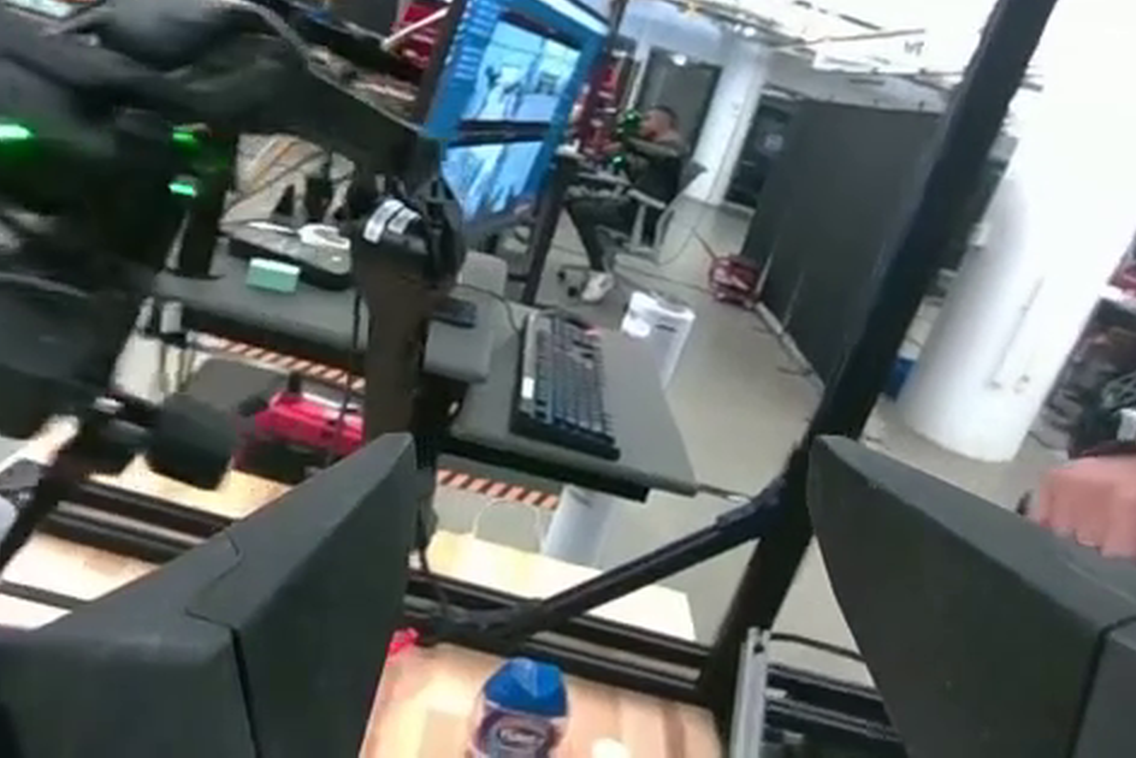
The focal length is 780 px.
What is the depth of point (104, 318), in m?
0.34
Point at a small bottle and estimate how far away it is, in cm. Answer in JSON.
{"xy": [521, 708], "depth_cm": 60.5}
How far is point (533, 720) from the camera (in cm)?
60.7
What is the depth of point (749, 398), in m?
4.01
